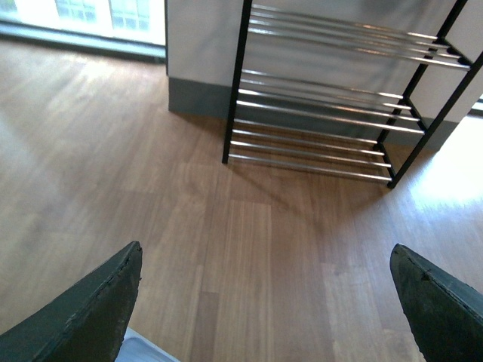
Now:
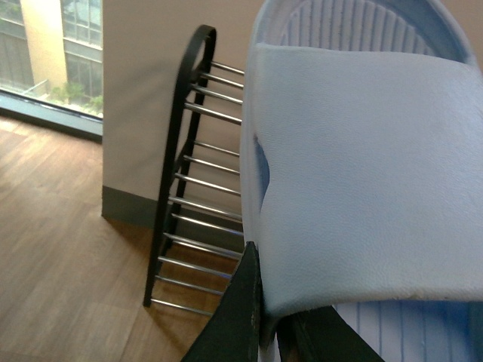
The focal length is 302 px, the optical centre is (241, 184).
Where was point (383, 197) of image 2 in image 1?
out of view
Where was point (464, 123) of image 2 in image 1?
out of view
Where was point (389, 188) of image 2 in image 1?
out of view
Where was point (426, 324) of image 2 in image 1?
out of view
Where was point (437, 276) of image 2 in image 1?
out of view
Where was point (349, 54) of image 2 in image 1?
out of view
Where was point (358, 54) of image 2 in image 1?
out of view
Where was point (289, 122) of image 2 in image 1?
out of view
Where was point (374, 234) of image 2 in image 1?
out of view
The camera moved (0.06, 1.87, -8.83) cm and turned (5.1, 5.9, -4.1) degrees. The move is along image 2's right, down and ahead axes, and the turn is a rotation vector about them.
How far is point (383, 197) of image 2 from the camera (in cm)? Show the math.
In image 1: out of view, so can't triangulate
Depth ≈ 7.0 cm
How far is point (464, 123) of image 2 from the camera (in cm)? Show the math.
In image 1: out of view, so can't triangulate
Depth ≈ 8.4 cm
